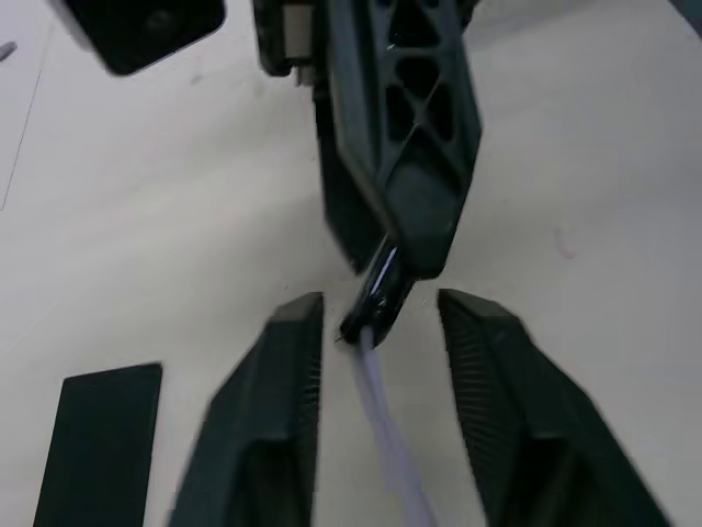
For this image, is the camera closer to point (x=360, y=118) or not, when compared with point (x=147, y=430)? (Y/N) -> Y.
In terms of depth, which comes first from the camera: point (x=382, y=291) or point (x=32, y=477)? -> point (x=382, y=291)
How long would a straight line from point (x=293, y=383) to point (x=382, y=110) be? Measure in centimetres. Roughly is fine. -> 5
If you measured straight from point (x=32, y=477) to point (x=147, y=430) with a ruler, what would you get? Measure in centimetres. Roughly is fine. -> 7
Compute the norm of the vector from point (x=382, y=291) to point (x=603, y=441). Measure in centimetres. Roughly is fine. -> 5
